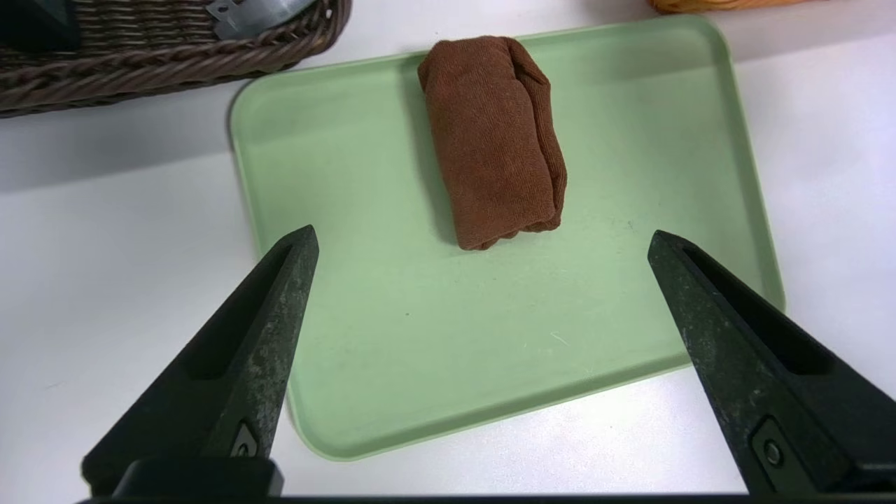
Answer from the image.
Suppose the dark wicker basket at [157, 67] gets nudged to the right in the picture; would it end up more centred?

Yes.

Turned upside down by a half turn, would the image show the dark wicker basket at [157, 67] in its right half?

Yes.

